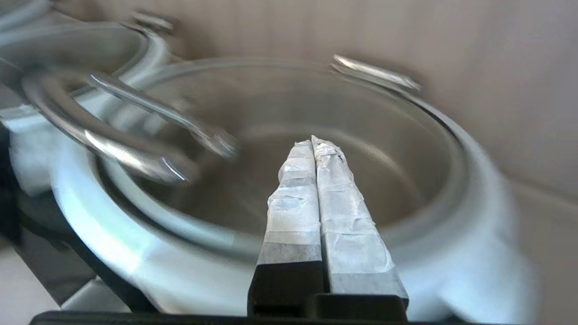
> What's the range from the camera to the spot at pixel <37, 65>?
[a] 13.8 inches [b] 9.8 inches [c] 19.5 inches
c
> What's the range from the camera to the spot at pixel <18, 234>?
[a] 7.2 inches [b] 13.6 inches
b
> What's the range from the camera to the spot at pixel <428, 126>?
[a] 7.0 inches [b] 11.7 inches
b
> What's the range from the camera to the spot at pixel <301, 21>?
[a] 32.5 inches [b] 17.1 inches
b
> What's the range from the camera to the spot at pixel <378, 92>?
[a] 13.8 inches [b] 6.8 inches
a
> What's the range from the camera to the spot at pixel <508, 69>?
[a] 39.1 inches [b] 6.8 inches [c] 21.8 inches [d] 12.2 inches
d
